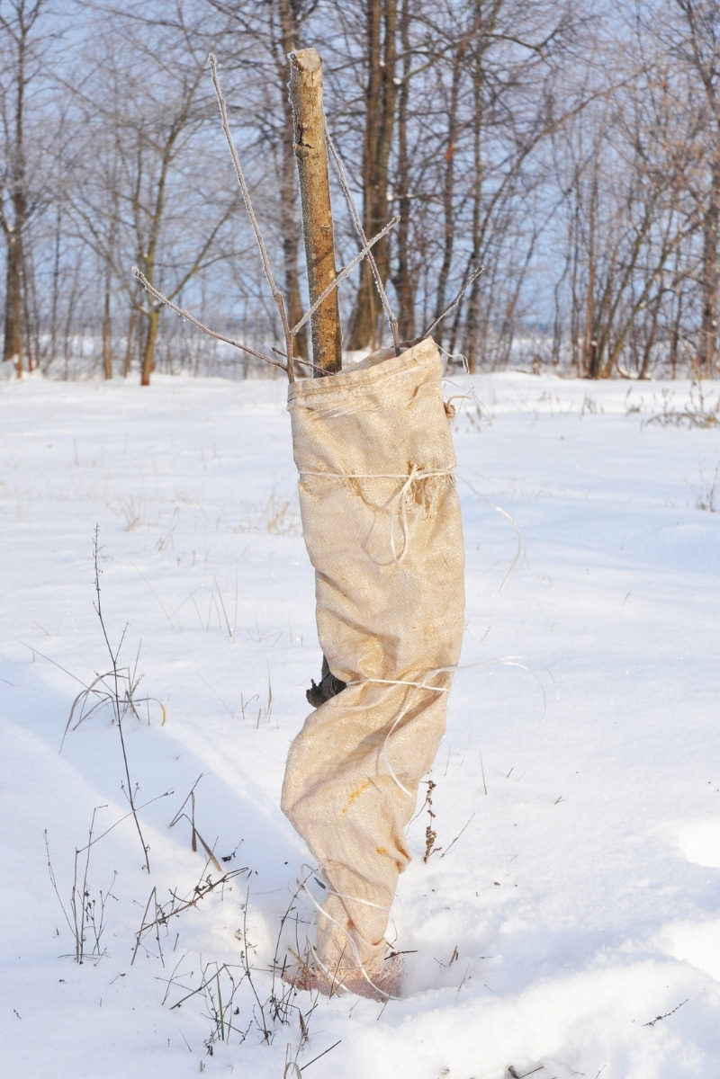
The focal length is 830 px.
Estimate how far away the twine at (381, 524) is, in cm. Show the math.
Endpoints: (301, 517), (460, 517)
True span ≈ 24.3 cm
Span in the image = 460 − 301 = 159 px
Depth = focal length × true span / span in the image = 830 × 24.3 / 159 = 126.8 cm
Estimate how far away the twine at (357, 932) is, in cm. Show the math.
Endpoints: (377, 848), (361, 995)
True span ≈ 25.6 cm
Span in the image = √((377 − 361)² + (995 − 848)²) = 148 px
Depth = focal length × true span / span in the image = 830 × 25.6 / 148 = 143.6 cm
